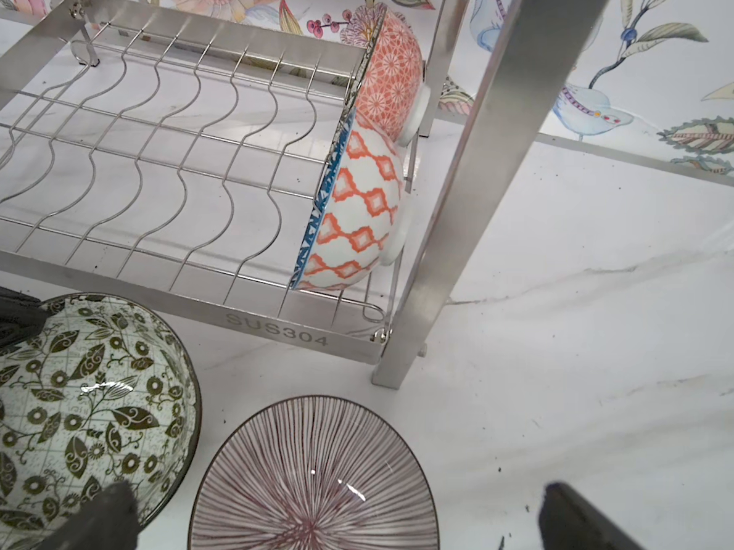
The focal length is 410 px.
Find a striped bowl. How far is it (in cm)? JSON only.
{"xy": [312, 533], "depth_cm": 22.6}
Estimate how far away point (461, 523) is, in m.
0.257
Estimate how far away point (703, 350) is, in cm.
32.8
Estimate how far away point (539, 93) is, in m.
0.116
